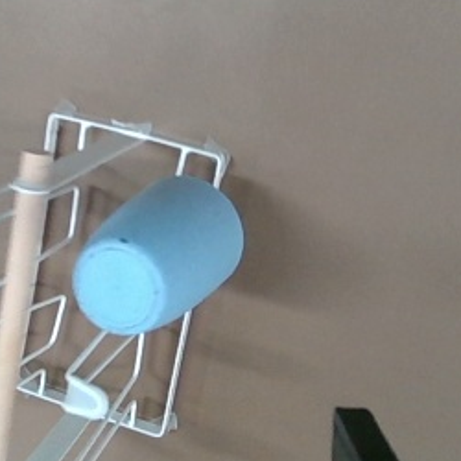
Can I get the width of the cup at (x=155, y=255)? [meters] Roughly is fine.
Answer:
0.07
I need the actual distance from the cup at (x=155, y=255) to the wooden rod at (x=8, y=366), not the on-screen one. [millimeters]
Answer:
102
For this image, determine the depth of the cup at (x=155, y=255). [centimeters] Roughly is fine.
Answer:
36
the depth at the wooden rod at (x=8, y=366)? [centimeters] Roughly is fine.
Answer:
38
